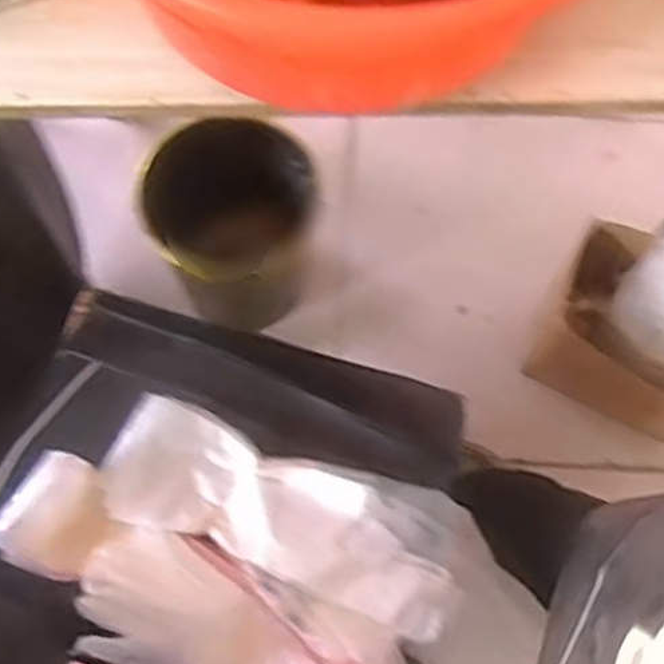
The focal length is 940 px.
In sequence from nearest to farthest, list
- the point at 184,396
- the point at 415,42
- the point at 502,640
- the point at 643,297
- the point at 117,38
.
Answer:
the point at 415,42 → the point at 117,38 → the point at 502,640 → the point at 184,396 → the point at 643,297

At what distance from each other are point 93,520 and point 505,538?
1.596ft

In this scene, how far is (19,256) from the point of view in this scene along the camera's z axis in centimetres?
110.6

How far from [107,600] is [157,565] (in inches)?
2.51

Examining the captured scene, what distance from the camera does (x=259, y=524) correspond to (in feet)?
2.768

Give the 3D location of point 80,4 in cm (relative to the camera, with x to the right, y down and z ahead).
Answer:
(-19.7, -25.7, 73.5)

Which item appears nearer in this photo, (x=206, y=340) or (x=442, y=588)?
(x=442, y=588)

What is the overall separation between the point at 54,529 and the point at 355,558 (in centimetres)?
25.5

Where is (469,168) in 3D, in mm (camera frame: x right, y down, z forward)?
(214, -256, 1451)

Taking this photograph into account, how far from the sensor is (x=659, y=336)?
1.129 metres

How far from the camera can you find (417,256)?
1423 millimetres

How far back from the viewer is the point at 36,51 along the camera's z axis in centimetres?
72.4

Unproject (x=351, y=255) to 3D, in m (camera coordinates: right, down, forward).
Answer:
(0.029, -0.116, 1.407)

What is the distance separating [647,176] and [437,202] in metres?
0.351

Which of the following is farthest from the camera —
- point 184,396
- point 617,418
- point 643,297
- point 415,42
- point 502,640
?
point 617,418

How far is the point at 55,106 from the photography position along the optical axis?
701mm

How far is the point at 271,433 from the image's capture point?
903 millimetres

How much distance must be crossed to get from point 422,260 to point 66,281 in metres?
0.540

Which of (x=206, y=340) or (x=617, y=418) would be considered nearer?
(x=206, y=340)

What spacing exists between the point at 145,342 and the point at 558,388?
0.695 m

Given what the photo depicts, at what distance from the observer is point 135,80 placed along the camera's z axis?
724mm

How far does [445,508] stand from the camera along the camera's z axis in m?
0.869

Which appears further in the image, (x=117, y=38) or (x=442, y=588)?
(x=442, y=588)
